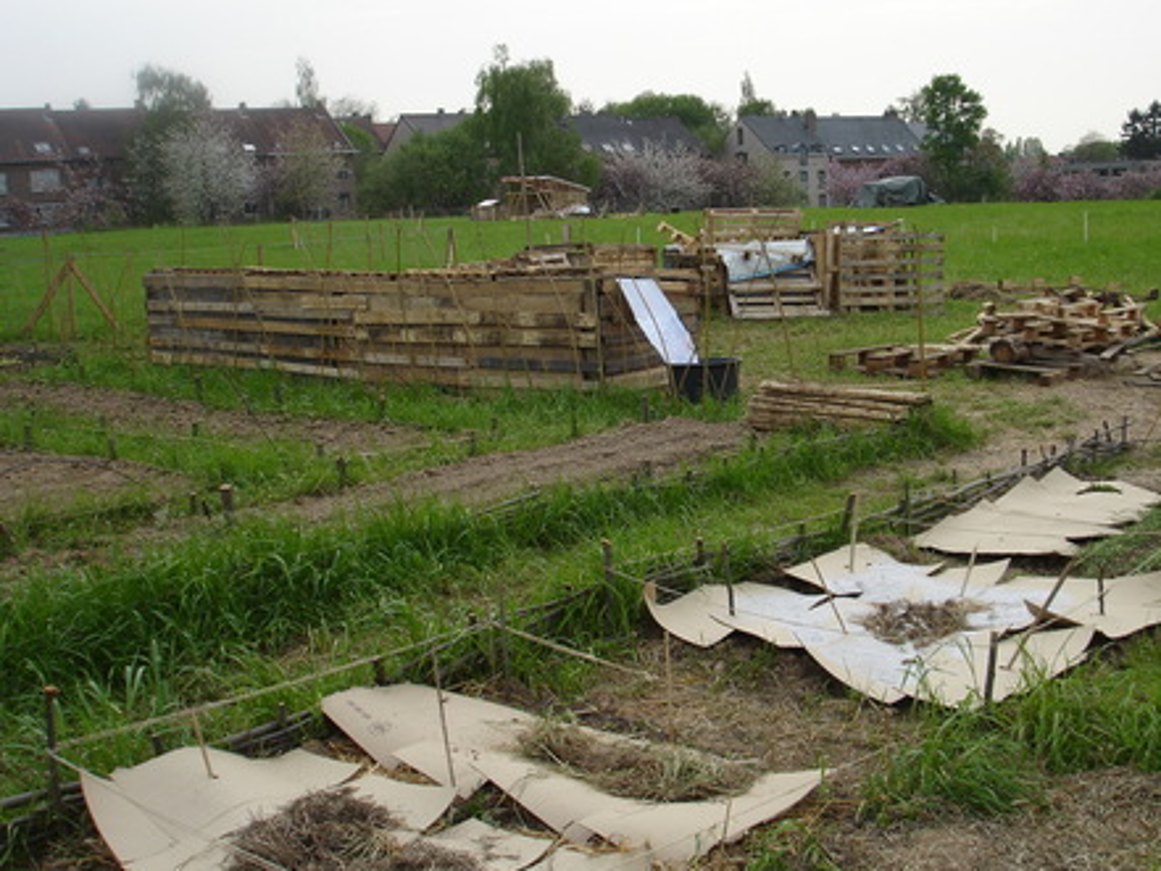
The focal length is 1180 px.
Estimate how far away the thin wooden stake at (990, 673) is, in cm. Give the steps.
Opposite edges: (994, 631), (987, 705)
Real span ≈ 28.6 cm
Span in pixels = √((994 − 987)² + (705 − 631)²) = 74 px
Depth = focal length × real span ÷ span in pixels = 1180 × 28.6 ÷ 74 = 456.1 cm
